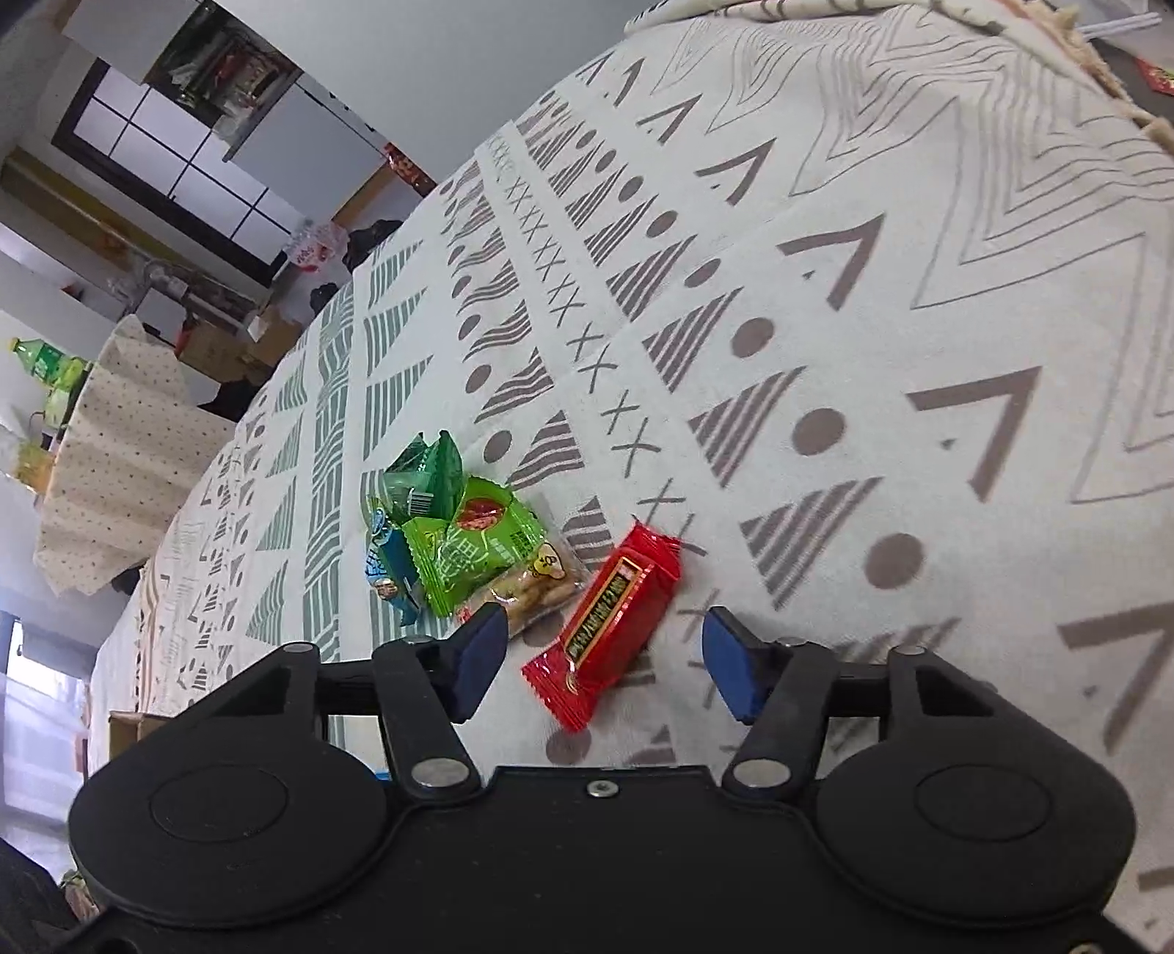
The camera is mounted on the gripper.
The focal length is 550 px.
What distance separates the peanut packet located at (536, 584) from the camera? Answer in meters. The depth of the peanut packet located at (536, 584) is 0.19 meters.
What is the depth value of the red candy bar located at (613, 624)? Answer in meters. In camera coordinates, the red candy bar located at (613, 624) has a depth of 0.16 meters.
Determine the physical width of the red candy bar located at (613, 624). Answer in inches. Edge to edge, the red candy bar located at (613, 624) spans 1 inch.
